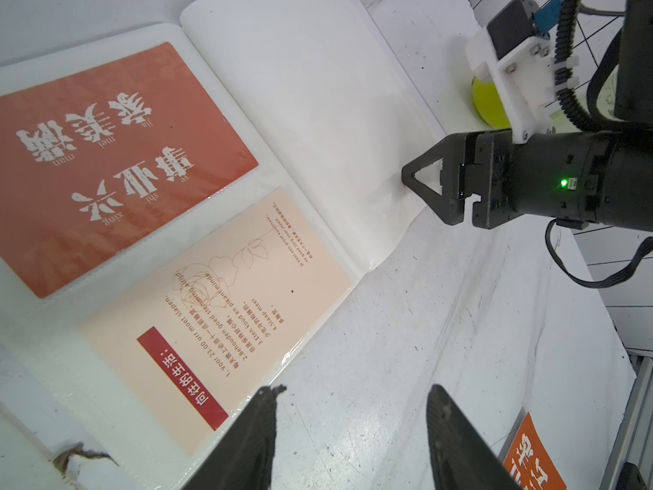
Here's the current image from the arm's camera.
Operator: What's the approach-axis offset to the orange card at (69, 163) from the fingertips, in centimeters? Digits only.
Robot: 10.6
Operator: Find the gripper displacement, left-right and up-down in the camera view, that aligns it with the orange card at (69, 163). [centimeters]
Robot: left: 16.1 and up: 4.7
